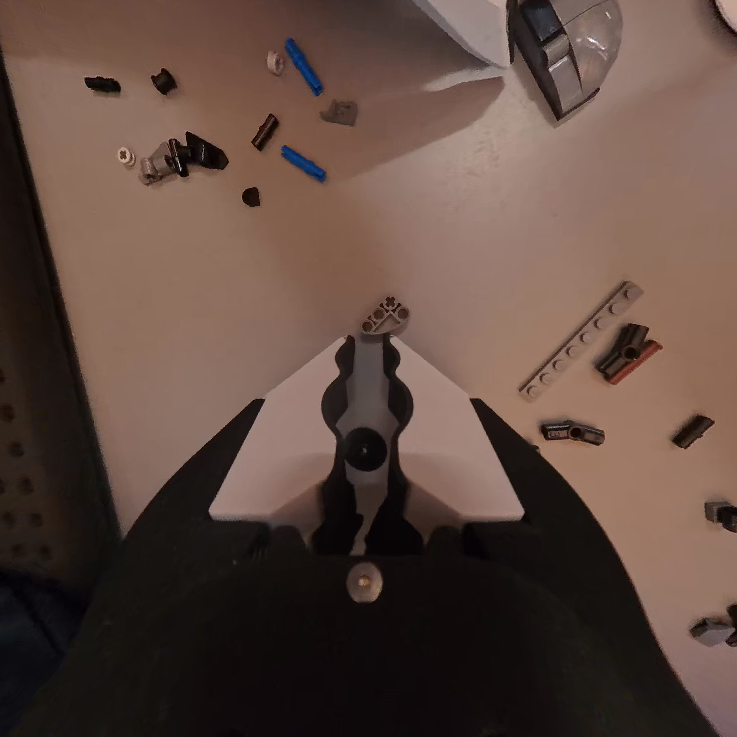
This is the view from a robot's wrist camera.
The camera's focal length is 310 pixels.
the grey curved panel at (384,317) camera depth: 15 cm
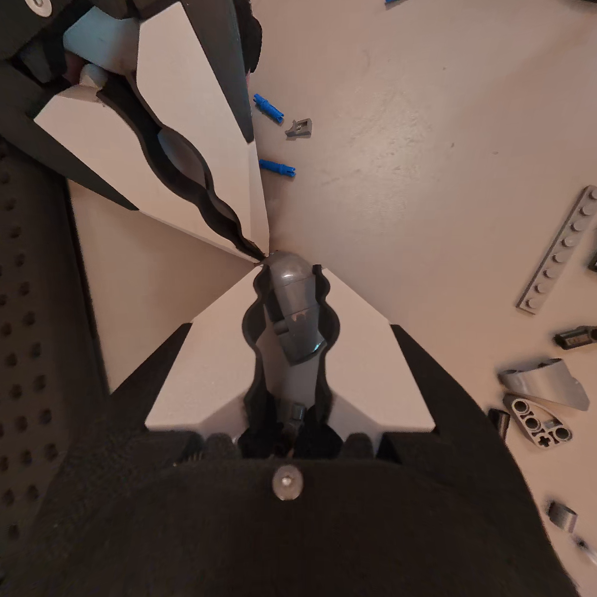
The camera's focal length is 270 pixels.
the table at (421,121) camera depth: 15 cm
